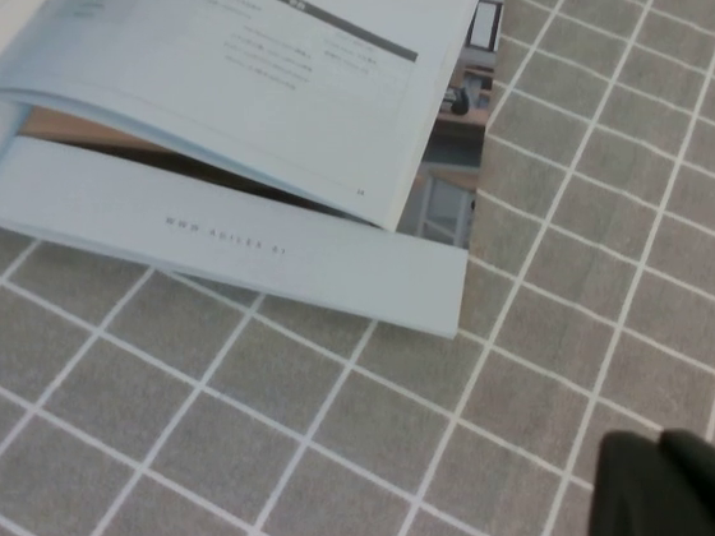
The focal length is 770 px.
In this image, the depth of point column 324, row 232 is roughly 0.347 m.
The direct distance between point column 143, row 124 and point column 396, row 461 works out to 0.184 m.
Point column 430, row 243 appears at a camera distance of 0.355 m.
